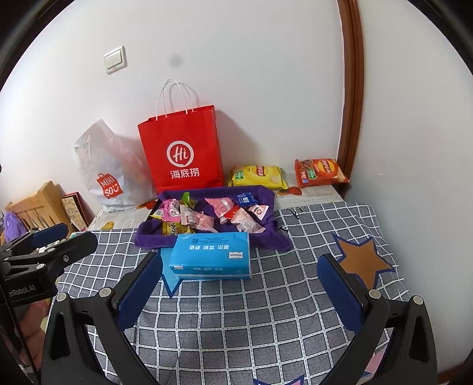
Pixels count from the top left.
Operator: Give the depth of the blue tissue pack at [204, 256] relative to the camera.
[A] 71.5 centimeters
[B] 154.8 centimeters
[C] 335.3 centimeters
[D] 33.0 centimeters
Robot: D
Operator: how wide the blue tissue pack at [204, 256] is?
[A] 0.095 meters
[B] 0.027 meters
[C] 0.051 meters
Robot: A
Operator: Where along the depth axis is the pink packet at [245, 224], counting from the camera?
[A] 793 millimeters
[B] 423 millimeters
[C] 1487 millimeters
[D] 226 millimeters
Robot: B
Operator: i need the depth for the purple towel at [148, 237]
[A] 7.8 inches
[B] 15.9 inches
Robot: B
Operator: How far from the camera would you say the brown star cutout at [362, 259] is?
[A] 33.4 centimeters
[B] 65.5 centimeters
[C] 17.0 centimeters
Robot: A
